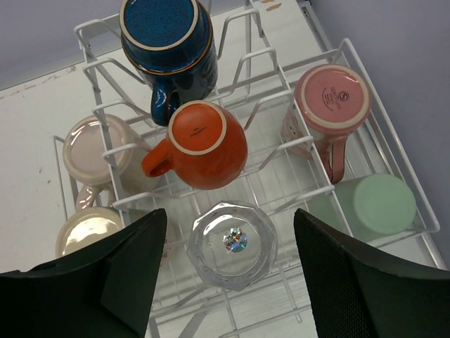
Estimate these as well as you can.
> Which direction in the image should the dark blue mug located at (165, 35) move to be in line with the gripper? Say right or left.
right
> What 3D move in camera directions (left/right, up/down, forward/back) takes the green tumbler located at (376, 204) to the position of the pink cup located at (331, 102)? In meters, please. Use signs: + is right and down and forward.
(-0.029, -0.108, 0.041)
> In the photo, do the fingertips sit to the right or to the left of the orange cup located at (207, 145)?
right
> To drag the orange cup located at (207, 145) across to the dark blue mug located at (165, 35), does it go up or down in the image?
up
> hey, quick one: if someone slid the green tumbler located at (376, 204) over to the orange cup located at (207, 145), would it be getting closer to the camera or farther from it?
closer
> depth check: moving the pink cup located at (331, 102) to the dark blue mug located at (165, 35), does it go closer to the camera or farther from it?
closer
